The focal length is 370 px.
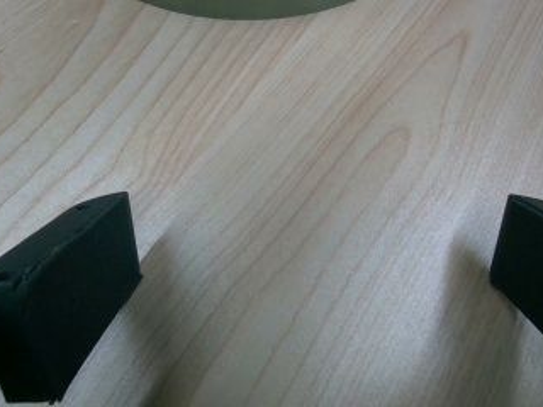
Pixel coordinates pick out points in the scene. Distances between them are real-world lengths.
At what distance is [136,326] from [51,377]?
3.2 cm

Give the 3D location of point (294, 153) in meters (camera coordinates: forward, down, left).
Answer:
(0.111, -0.015, -0.007)

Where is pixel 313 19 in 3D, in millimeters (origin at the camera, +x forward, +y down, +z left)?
(134, -68, -15)

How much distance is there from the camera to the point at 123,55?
129 millimetres

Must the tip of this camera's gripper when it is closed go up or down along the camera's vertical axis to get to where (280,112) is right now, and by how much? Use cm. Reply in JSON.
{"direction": "up", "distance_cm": 3.5}

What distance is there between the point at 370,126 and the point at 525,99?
5.3cm

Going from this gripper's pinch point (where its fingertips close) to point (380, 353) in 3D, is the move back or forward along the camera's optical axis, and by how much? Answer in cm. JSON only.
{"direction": "back", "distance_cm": 2.5}

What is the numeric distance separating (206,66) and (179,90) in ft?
0.043

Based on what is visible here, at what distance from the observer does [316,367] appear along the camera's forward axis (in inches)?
3.41

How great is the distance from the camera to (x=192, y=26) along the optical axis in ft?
0.439

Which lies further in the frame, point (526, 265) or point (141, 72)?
point (141, 72)

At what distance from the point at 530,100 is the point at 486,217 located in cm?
4.8

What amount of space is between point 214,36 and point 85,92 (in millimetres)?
48

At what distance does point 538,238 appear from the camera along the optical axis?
0.071 m

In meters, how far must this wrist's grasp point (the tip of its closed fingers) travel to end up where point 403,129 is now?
0.040

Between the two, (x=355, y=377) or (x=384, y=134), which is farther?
(x=384, y=134)

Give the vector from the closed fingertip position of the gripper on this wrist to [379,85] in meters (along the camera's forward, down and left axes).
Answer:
(0.009, -0.046, -0.022)

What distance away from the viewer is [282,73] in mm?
124

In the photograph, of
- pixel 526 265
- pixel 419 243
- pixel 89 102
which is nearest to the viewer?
pixel 526 265

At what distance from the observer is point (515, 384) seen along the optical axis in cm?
8.4

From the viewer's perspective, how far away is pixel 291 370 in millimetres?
87

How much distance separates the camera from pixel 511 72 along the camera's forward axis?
0.401 feet

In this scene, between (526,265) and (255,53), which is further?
(255,53)

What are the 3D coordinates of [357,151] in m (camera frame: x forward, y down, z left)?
(0.111, -0.016, -0.026)

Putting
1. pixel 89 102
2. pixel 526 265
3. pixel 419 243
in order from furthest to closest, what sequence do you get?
pixel 89 102 → pixel 419 243 → pixel 526 265

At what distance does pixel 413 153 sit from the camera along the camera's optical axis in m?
0.110

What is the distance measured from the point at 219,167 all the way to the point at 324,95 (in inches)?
1.66
